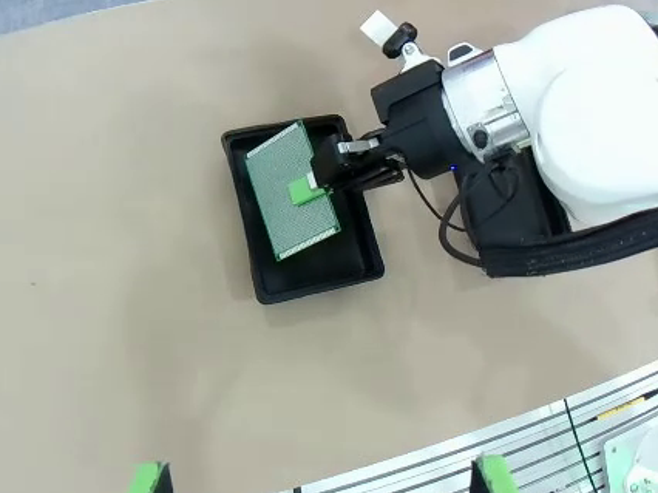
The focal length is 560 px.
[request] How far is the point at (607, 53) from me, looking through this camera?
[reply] 35.0cm
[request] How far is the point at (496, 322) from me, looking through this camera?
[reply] 64.0cm
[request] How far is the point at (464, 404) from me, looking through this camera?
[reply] 61.2cm
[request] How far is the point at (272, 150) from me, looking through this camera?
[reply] 55.4cm
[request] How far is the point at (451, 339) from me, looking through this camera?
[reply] 62.4cm
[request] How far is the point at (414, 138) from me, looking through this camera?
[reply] 44.5cm
